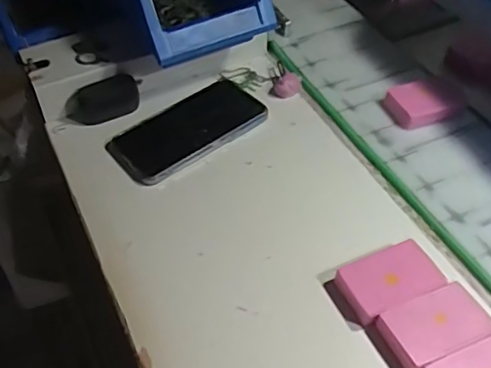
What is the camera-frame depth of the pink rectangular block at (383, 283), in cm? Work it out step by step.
Opposite edges: (345, 301), (428, 257)
Actual span across the line of sight ≈ 7.1 cm
Span in the image = √((428 − 345)² + (301 − 257)²) = 94 px
Focal length ≈ 550 px
Depth = focal length × actual span / span in the image = 550 × 7.1 / 94 = 41.5 cm
